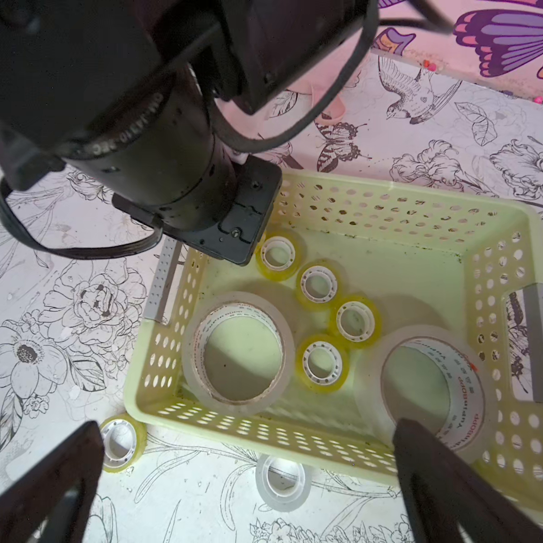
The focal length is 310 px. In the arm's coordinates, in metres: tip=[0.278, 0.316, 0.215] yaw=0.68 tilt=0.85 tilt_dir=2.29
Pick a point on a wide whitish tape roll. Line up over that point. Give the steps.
Wide whitish tape roll: pixel (283, 492)
Going straight down, the gripper lands at: (261, 415)
Offset right in the image ≈ 0.017 m
Offset up in the image ≈ -0.055 m
Image right, in the arm's axes = (cos(yaw), sin(yaw)) = (cos(0.68), sin(0.68)) = (0.778, 0.629)
Image up, in the arm's axes = (-sin(yaw), cos(yaw)) = (-0.629, 0.778)
Move = offset right · image right + offset up · image up = 0.017 · (0.778, 0.629) + (-0.055) · (-0.629, 0.778) = (0.048, -0.032) m
New position = tip + move = (0.278, 0.316) + (0.048, -0.032) = (0.326, 0.284) m
Length of the move = √(0.048² + (-0.032)²) = 0.058 m
Lined up already (within 0.02 m)? 0.058 ≥ 0.02, so no
